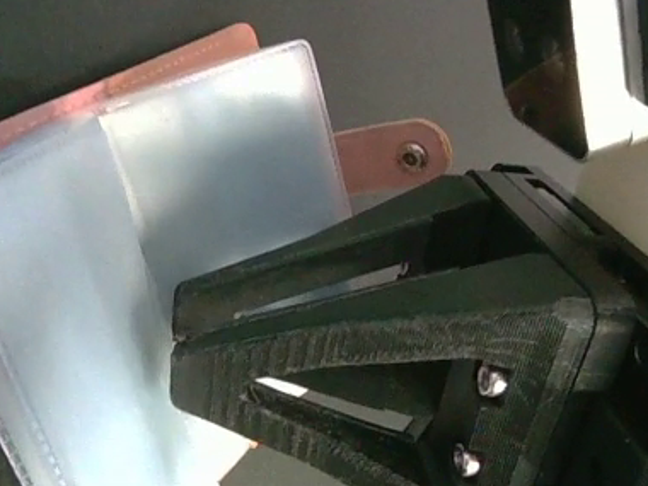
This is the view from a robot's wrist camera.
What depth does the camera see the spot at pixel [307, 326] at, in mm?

about 129 millimeters

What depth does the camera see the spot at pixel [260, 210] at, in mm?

about 169 millimeters

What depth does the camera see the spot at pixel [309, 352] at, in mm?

about 130 millimeters

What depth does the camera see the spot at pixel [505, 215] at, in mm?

about 155 millimeters

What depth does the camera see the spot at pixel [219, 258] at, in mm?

about 163 millimeters

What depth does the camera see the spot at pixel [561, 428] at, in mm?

about 130 millimeters

